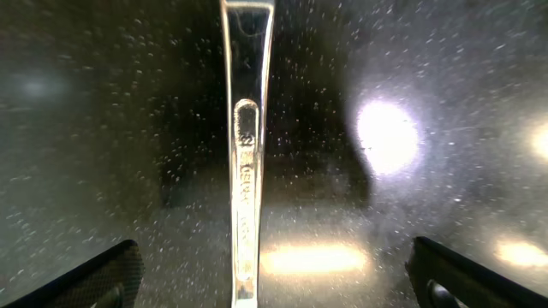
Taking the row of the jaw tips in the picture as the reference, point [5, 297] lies below it.
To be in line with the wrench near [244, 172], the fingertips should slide 11 millimetres to the left.
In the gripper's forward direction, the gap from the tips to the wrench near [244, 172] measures 21 millimetres.
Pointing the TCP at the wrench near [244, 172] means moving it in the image up.
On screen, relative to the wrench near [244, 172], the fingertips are lower.
